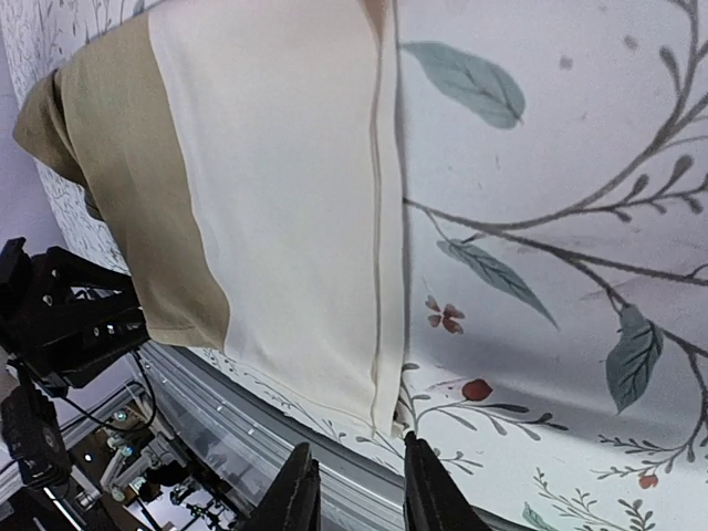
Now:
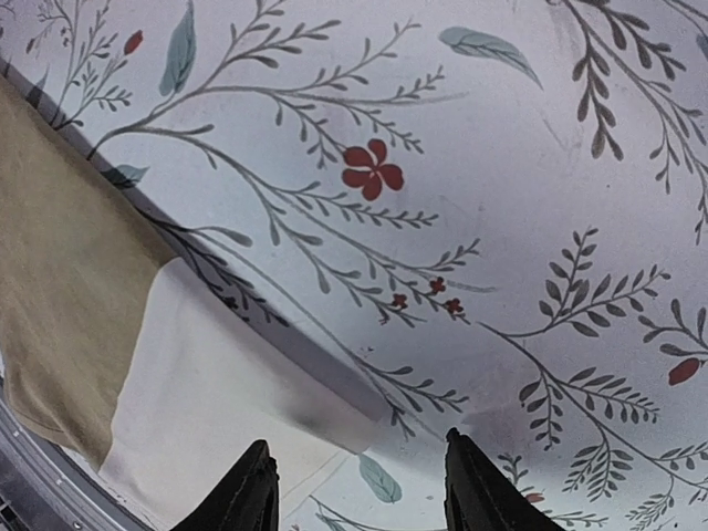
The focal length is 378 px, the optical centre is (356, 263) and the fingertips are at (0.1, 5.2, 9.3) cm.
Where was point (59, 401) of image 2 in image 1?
[180, 287]
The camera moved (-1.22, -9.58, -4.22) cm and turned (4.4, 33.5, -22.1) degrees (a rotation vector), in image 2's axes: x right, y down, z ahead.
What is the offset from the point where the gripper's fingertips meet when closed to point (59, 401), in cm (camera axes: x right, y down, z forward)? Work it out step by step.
In image 1: (180, 287)
Lens distortion: too large to triangulate
Depth ≈ 13.9 cm
Right of the camera ≈ -14.8 cm
Down from the camera ≈ 6.9 cm
From the fingertips = (right, down, depth) − fingertips = (-14.8, 6.9, 13.9) − (0.1, 5.2, 9.3) = (-14.9, 1.7, 4.6) cm
If I closed now, would that point be between the fingertips? no
